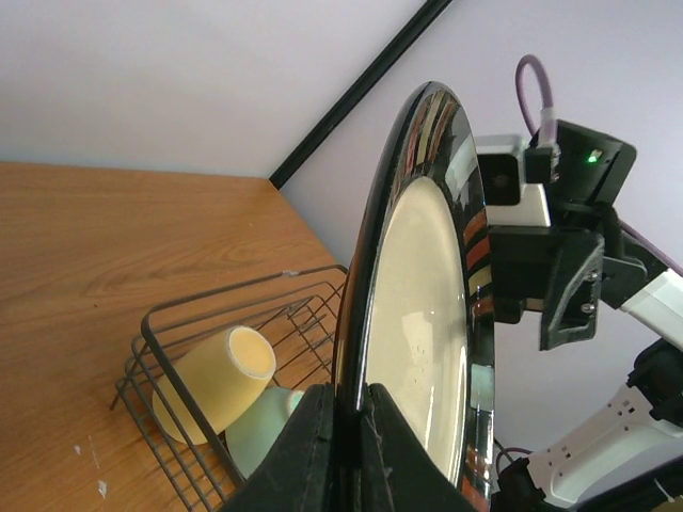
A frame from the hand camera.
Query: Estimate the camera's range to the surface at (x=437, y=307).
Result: Roughly 206 mm from the viewpoint.
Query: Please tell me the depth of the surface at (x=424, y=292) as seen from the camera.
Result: It's roughly 194 mm from the lens.
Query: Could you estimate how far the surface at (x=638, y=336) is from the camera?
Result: 798 mm from the camera.
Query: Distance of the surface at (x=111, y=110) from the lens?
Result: The depth is 543 mm.
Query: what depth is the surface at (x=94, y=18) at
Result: About 432 mm from the camera.
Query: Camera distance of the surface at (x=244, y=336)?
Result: The surface at (x=244, y=336) sits about 390 mm away.
